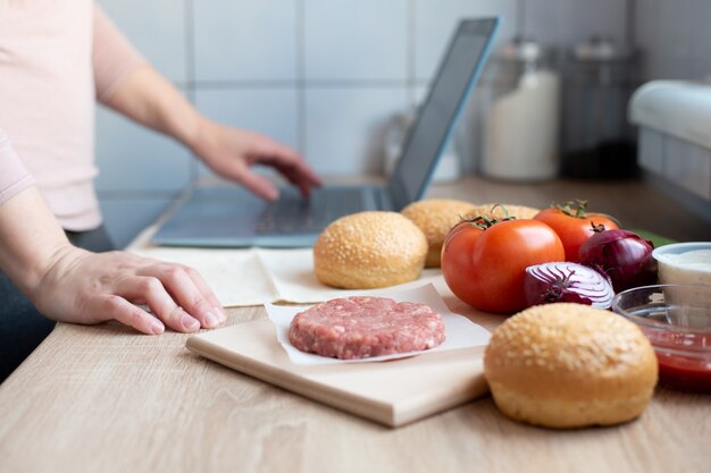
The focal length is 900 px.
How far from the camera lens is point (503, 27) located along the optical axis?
6.39ft

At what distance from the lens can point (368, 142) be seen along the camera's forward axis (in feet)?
6.63

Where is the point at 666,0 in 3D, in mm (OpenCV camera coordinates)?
(594, -451, 1712)

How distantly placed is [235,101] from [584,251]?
51.0 inches

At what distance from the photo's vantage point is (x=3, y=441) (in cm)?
63

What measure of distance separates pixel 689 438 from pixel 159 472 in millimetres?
360

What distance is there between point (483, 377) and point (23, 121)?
0.81 meters

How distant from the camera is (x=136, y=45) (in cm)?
199

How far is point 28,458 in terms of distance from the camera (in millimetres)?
603

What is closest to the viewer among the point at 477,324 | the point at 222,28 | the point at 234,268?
the point at 477,324

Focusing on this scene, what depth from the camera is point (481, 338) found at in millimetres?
773

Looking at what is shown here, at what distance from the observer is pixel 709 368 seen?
2.19 feet

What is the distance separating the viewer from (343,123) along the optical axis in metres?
2.01

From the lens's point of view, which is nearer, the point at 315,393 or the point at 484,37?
the point at 315,393

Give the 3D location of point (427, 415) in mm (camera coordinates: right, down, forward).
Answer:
(53, 132, 657)

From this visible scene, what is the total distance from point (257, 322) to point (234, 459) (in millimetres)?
251

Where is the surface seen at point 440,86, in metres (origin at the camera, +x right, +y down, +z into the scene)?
(0.14, -0.24, 1.45)

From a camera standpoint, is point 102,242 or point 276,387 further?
point 102,242

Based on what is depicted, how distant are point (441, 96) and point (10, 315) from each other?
71 cm

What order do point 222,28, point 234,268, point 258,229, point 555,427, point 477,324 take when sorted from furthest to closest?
point 222,28, point 258,229, point 234,268, point 477,324, point 555,427

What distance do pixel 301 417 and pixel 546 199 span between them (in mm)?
1074

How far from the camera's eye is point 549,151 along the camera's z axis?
186 cm

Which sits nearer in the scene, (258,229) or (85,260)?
(85,260)
